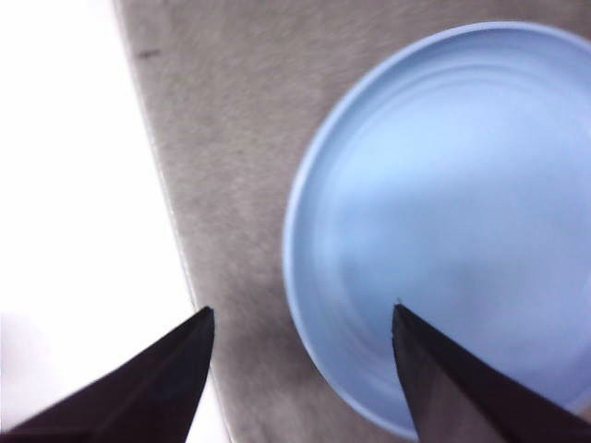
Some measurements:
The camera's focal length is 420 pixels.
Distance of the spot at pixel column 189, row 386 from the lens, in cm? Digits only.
10.1
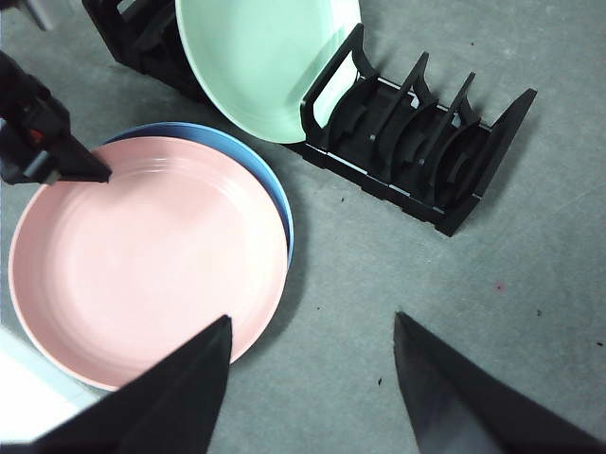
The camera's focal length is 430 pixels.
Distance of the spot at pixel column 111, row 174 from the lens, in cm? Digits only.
36.6
